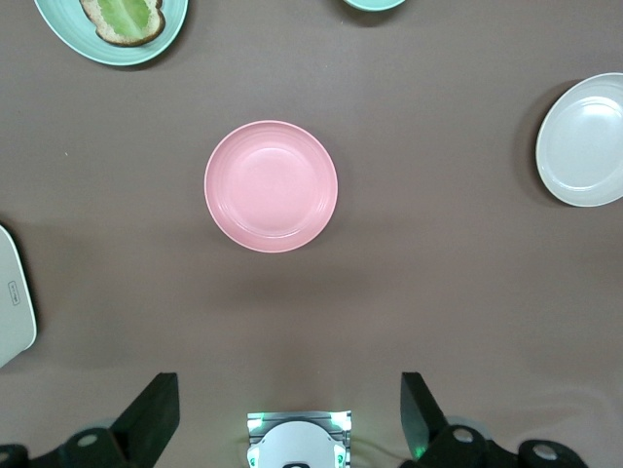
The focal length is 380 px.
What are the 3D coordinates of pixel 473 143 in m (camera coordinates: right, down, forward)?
(0.246, -0.146, 0.581)

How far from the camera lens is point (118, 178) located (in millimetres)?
572

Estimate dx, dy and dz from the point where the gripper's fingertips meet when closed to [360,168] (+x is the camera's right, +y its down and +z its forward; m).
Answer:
(0.082, -0.171, 0.421)

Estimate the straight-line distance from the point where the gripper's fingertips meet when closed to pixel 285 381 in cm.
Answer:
55.6

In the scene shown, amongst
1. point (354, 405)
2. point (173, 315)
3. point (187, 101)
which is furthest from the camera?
point (354, 405)

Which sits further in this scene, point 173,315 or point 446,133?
point 173,315

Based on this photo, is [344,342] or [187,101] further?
[344,342]

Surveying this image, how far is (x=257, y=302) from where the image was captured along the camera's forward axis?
63.8 centimetres

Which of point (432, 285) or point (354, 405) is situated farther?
point (354, 405)

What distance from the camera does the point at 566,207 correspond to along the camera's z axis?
2.022 ft

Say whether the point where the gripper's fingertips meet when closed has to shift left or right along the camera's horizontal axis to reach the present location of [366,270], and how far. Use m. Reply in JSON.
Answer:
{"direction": "right", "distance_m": 0.097}

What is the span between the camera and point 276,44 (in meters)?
0.531

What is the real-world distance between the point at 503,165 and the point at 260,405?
59.0 cm

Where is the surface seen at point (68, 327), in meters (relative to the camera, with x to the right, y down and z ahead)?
(-0.418, 0.151, 0.635)

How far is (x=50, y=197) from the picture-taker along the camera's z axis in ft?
1.883

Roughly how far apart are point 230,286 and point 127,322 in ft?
0.621

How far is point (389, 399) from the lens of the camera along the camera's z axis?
2.305ft

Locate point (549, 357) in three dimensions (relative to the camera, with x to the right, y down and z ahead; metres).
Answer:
(0.436, 0.221, 0.695)

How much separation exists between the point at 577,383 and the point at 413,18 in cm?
71.5

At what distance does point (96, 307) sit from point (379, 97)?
567 mm

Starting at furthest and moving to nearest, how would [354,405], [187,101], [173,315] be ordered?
[354,405] → [173,315] → [187,101]

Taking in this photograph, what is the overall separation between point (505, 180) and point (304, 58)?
36.6 centimetres

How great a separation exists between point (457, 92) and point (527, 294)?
0.368m

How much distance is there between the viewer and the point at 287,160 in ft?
1.888

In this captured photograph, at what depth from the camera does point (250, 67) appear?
53.9 centimetres

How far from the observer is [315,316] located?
650mm

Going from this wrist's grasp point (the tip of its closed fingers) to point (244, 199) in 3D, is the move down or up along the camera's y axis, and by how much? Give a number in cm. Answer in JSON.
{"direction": "up", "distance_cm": 12.3}
